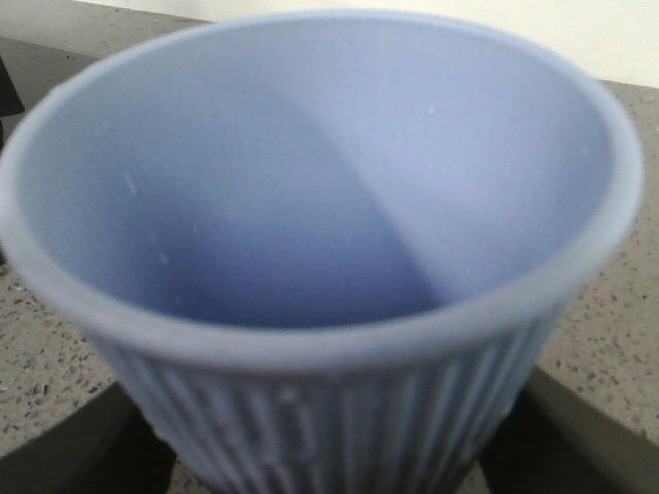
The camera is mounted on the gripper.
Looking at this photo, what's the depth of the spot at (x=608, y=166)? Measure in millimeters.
61
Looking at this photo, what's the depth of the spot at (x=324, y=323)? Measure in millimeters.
133
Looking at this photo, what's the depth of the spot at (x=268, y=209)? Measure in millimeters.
112
